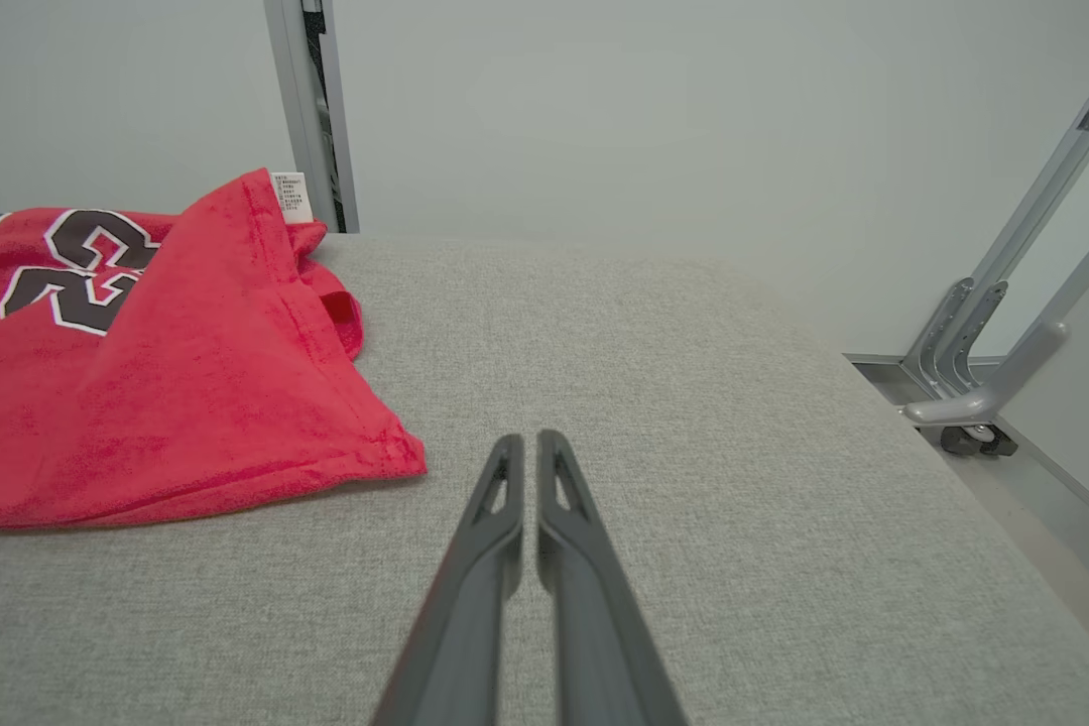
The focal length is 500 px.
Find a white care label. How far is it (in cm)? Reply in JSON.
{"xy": [287, 179], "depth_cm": 31.5}
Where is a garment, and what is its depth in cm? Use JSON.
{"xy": [68, 419], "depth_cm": 17.6}
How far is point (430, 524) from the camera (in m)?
0.186
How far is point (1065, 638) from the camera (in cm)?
18.1
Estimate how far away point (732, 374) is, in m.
0.288
